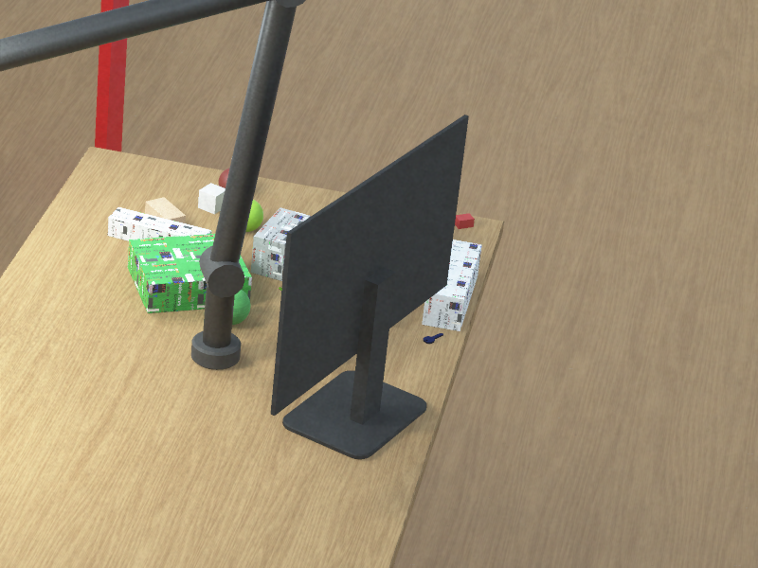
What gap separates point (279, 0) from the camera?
389.2cm

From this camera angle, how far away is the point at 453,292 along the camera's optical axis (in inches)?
172.78

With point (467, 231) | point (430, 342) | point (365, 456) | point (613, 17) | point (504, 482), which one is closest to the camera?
point (365, 456)

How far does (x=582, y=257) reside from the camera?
6.305 meters

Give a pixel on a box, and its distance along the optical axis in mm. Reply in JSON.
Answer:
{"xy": [172, 272], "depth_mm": 4368}

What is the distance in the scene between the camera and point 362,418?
4092mm

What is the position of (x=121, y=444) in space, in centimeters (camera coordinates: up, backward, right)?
(-25.9, -399.8, -41.6)

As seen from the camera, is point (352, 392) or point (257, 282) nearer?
point (352, 392)

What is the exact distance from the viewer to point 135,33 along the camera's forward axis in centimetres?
387.1

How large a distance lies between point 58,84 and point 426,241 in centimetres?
293.4

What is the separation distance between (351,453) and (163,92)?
3022mm

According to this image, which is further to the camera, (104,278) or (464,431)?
(464,431)

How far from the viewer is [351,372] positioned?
423.4 centimetres

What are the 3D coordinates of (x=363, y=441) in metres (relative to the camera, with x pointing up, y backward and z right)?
(-0.259, -4.056, -0.026)

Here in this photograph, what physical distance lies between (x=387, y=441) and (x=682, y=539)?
1.397 m

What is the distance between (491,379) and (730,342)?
2.125 feet

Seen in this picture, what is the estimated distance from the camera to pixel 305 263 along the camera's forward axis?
12.382 ft

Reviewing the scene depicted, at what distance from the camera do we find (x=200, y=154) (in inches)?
259.15
